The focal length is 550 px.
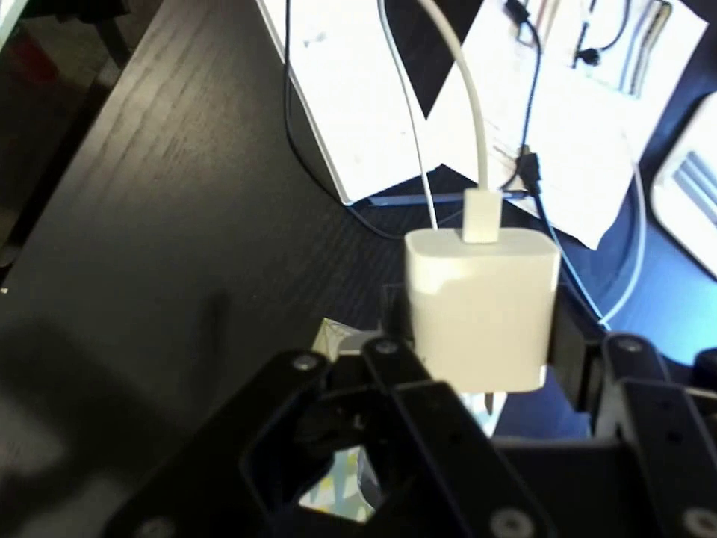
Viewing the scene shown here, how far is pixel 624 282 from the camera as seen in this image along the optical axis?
0.561 metres

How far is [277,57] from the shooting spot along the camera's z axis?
461 mm

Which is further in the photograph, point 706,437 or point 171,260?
point 171,260

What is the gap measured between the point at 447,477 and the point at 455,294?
0.074 m

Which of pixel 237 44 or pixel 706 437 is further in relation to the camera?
pixel 237 44

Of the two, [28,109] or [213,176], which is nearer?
[213,176]

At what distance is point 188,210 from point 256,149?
75 mm

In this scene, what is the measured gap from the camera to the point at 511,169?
513 millimetres

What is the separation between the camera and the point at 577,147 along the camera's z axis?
1.756ft

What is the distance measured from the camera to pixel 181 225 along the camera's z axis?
444mm

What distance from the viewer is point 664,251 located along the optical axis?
1.882ft

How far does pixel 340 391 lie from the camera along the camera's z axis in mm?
118

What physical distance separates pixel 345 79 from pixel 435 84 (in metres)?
0.092

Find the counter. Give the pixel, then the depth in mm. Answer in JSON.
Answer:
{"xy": [182, 180], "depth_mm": 443}

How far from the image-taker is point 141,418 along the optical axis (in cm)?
43.8

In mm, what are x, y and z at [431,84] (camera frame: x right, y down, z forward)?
(66, -168, 496)

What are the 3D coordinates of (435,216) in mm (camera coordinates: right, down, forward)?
(71, -48, 498)

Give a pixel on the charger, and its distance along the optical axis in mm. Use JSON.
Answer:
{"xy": [485, 314], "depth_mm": 148}

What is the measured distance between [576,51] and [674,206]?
0.631 ft
